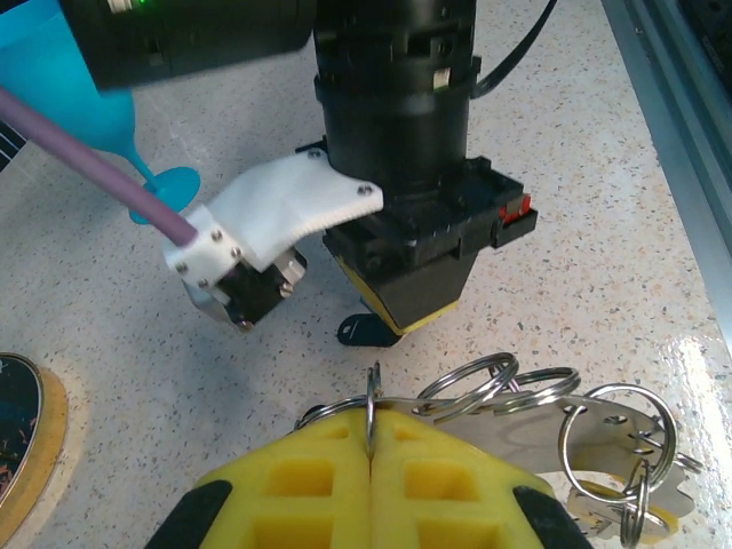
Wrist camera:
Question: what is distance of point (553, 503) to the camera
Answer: 6.0 cm from the camera.

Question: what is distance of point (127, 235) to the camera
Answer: 40.5 cm from the camera.

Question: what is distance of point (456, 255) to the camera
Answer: 16.5 cm from the camera.

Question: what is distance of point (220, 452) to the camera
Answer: 25.8 cm from the camera.

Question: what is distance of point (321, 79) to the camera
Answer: 15.5 cm from the camera.

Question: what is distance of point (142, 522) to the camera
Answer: 24.6 cm from the camera.

